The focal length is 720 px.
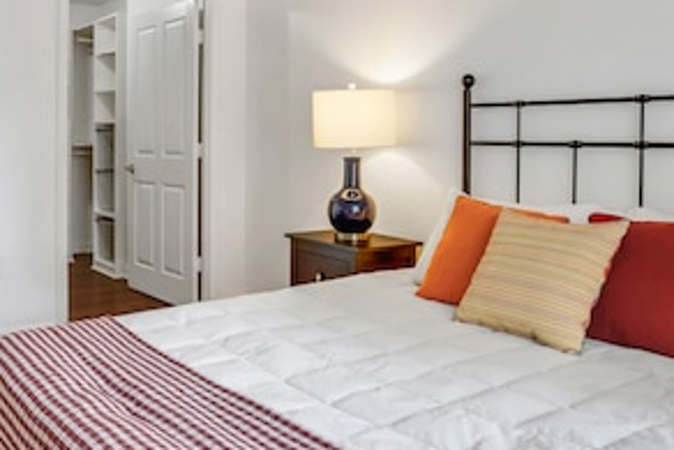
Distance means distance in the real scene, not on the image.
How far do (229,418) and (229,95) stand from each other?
342 centimetres

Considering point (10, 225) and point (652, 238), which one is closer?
point (652, 238)

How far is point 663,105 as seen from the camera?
2.66 metres

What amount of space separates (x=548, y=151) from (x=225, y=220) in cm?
234

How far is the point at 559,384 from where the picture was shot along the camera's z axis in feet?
5.95

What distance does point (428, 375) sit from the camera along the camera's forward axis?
183 cm

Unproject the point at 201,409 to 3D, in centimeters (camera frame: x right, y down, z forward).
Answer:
(-29, 39, 156)

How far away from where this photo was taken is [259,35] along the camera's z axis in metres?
4.57

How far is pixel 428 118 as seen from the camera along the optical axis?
3.52 metres

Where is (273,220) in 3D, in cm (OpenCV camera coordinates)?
(-41, -4, 455)

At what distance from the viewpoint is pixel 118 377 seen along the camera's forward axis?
1715mm

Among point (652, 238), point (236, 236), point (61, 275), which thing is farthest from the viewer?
point (236, 236)

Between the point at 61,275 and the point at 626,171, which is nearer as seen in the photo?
the point at 626,171

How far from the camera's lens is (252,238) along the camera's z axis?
478cm

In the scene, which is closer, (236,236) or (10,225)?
(10,225)

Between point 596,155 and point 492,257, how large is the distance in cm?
81

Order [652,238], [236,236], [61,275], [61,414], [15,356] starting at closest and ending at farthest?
[61,414]
[15,356]
[652,238]
[61,275]
[236,236]

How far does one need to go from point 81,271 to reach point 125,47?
1.97 m

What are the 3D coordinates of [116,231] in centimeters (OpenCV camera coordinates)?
(-182, 5, 580)

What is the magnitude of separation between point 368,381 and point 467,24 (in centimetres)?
204

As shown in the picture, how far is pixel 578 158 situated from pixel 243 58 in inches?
97.9

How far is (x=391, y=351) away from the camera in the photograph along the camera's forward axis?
2010 mm

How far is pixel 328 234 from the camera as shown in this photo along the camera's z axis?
378cm
